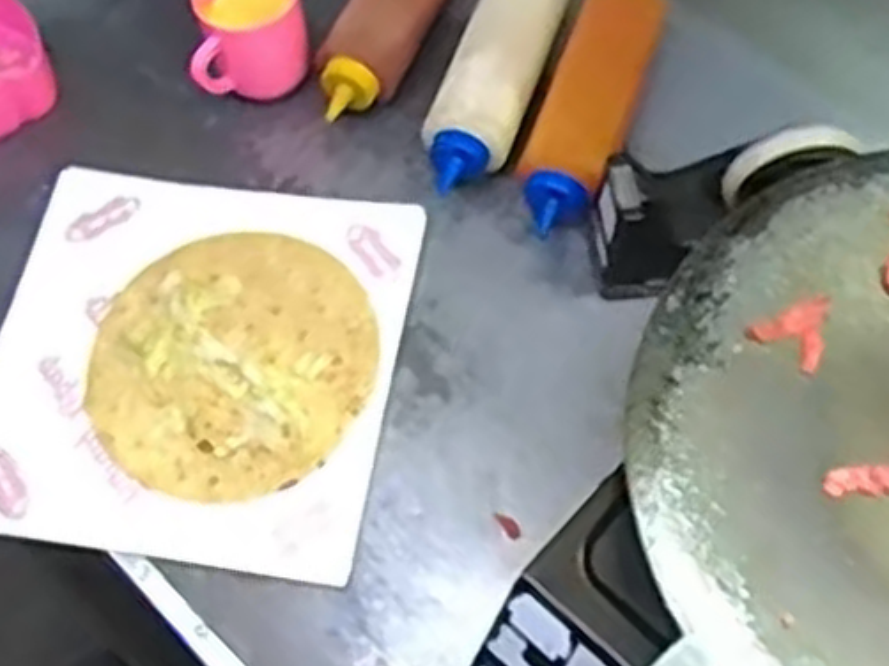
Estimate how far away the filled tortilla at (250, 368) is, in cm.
74.2
